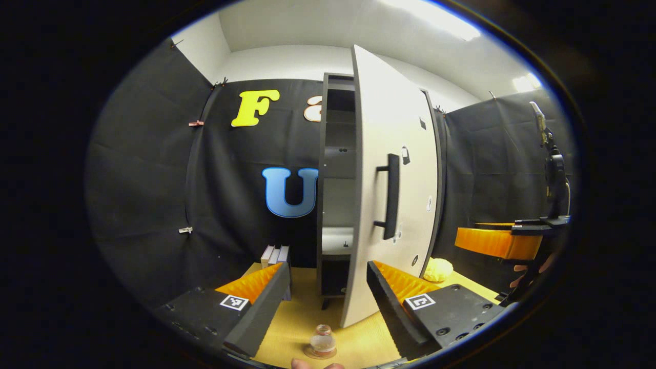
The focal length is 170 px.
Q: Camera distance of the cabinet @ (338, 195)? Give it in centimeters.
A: roughly 72.5 cm
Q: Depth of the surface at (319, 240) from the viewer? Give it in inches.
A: roughly 17.0 in
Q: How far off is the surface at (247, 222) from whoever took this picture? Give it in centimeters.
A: roughly 84.0 cm
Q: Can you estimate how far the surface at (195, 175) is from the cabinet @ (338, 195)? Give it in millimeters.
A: roughly 847 mm
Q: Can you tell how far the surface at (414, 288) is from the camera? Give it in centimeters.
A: roughly 8.2 cm
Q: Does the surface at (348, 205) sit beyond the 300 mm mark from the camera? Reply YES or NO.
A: YES
